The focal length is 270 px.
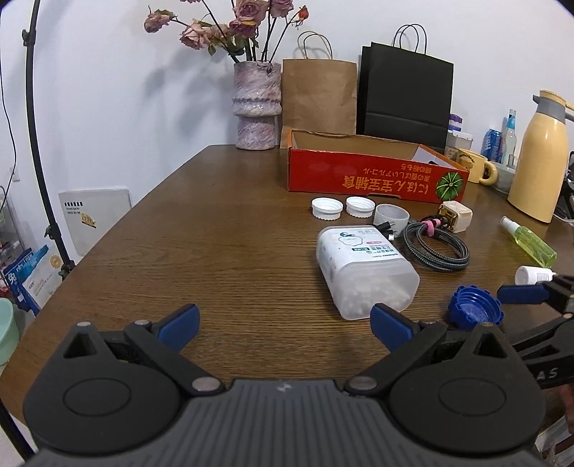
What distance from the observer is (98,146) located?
779 mm

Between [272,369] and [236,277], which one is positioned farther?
[236,277]

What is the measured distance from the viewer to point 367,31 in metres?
0.585

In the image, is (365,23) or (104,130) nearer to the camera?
(365,23)

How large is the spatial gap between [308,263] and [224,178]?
289 mm

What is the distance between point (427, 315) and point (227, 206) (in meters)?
0.290

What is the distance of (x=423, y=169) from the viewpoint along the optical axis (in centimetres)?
39.4

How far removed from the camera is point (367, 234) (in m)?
0.233

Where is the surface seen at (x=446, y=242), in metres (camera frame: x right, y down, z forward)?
(0.213, 0.003, 0.310)

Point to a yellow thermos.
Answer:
(538, 158)

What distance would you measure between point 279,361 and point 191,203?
0.947ft

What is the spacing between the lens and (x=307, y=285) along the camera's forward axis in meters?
0.236

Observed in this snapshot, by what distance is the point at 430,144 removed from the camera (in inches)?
25.42

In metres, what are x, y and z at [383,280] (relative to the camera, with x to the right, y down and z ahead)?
(0.073, 0.030, 0.188)

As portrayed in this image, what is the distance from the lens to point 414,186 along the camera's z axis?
16.27 inches

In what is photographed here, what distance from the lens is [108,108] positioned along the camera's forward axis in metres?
0.708

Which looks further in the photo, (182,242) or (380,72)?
(380,72)

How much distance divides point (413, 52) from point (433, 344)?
2.479ft
